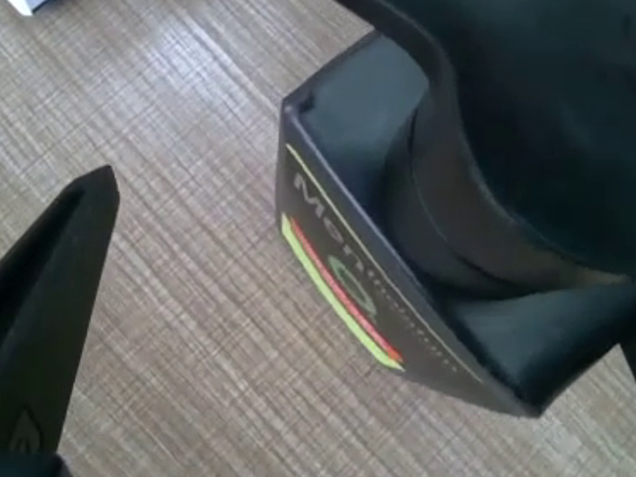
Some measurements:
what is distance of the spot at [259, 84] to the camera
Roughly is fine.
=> 19 centimeters
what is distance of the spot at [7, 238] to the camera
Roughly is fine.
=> 17 centimeters
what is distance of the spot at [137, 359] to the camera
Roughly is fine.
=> 17 centimeters
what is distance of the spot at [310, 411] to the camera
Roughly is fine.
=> 17 centimeters
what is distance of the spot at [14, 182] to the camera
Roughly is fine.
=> 17 centimeters
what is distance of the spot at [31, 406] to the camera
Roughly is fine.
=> 8 centimeters
